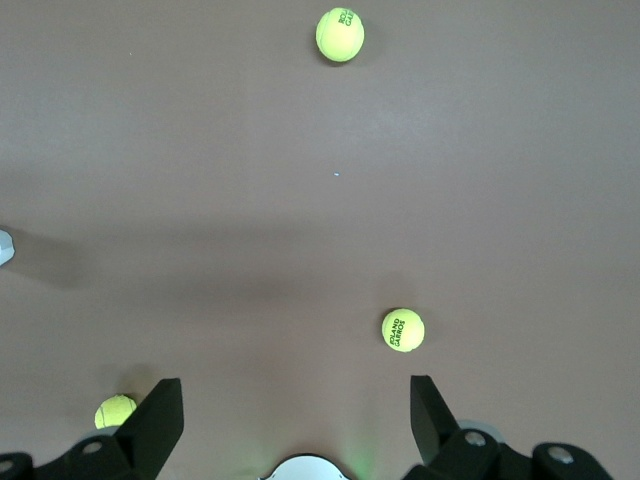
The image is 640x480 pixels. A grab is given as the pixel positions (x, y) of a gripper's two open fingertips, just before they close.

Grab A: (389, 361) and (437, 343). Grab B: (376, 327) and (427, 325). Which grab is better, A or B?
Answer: B

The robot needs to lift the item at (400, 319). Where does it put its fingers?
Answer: [[378, 337], [426, 316]]

